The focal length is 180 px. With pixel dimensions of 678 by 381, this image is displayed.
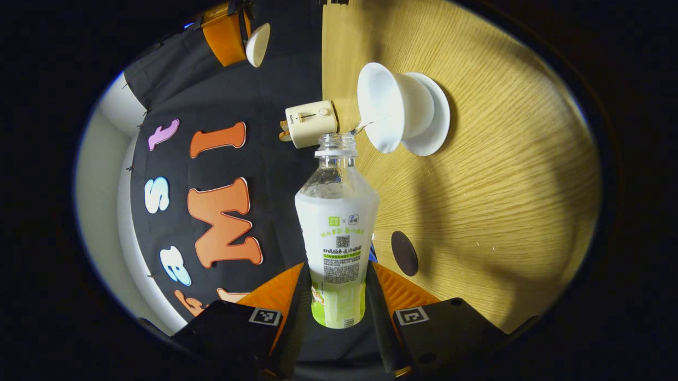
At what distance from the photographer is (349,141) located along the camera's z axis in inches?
4.27

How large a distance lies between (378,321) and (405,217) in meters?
0.185

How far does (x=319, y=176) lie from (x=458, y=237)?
0.438ft

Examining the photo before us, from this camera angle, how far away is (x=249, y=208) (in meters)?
0.546

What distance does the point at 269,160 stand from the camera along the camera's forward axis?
1.829 ft

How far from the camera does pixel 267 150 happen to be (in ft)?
1.800

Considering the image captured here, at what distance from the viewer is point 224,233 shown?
50.6 centimetres

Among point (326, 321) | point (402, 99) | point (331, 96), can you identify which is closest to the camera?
point (402, 99)

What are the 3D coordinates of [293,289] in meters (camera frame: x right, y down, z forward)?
(-0.029, 0.073, 0.093)

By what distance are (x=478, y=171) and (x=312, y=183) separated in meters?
0.114

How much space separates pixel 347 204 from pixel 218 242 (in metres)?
0.628

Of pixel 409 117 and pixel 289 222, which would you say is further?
pixel 289 222

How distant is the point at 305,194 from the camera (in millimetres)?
97

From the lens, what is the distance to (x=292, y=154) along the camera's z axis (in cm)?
56.4

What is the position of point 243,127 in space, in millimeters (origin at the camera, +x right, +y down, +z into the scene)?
(-345, -263, 530)

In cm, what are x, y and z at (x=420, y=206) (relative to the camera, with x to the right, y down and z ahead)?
(9.5, 2.1, 18.6)

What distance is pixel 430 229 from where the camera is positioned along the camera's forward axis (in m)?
0.174

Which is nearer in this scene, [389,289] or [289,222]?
[389,289]

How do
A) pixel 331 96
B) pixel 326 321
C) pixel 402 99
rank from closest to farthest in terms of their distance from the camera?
pixel 402 99
pixel 326 321
pixel 331 96

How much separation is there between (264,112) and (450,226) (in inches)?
24.49

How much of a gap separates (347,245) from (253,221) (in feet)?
1.772

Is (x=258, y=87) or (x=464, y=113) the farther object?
(x=258, y=87)

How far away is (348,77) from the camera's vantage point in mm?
293
